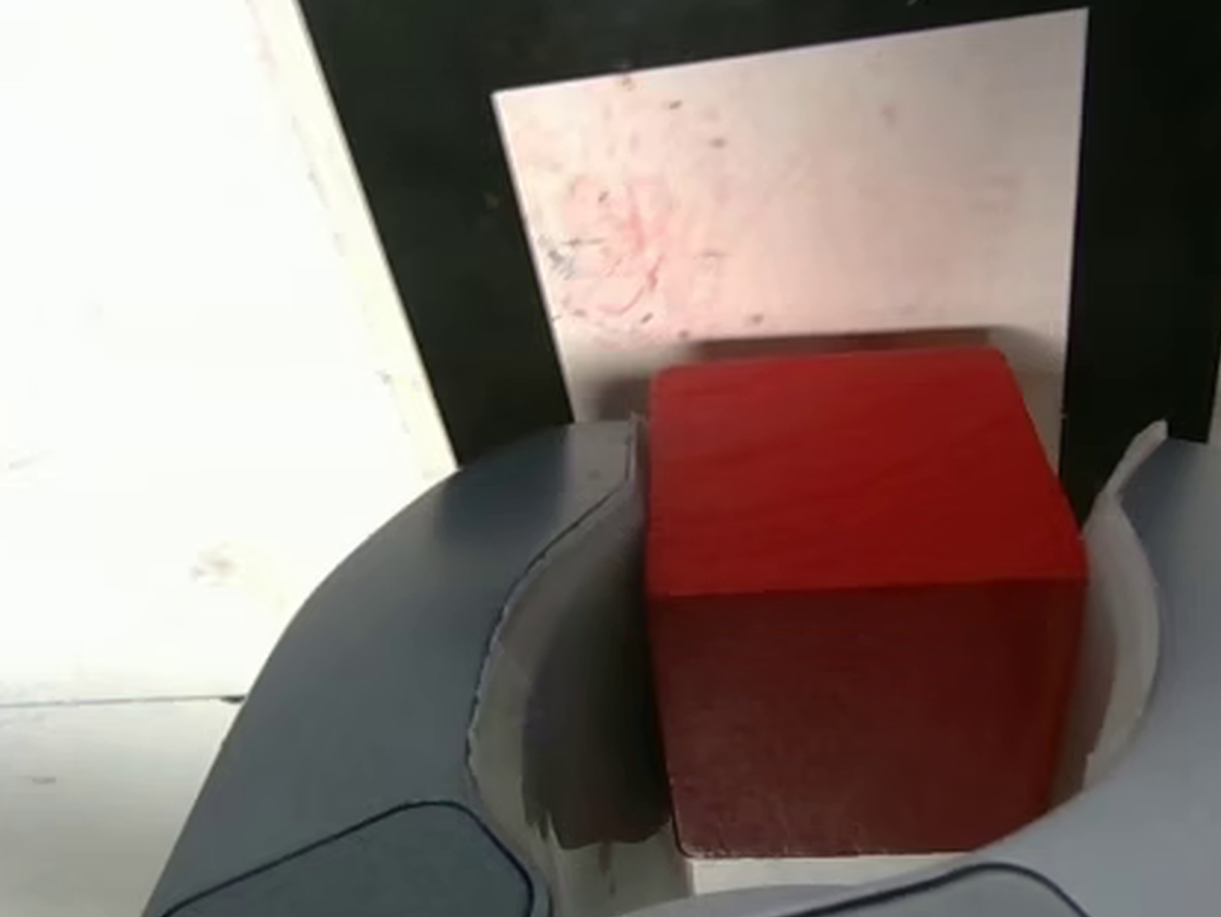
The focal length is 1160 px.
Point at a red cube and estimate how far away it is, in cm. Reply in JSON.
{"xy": [862, 561], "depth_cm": 10.3}
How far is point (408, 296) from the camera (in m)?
0.141
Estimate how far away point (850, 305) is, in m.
0.136
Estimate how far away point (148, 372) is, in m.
0.151
